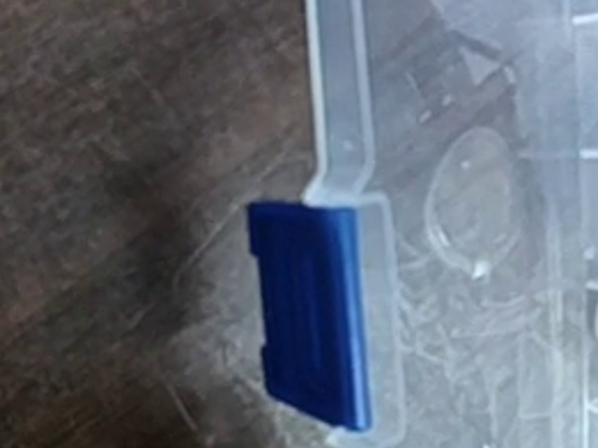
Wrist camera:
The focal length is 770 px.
Can you measure the point at (x=182, y=306) to the point at (x=553, y=212)? In centimeters, please. Leave out the unit.

6.6

Any idea how far the point at (x=19, y=1) is from the point at (x=541, y=295)? In centimeters, please. Leave out the unit.

9.7

How much distance separates the camera from the point at (x=125, y=327)? In centimeters, please. Leave out the unit.

10.4

What's the 3D distance the point at (x=272, y=414) to the point at (x=100, y=214)? In centimeters, please. Leave out the unit.

3.9

Does the gap between the lens and the point at (x=19, y=1) exceed 17 centimetres?

no

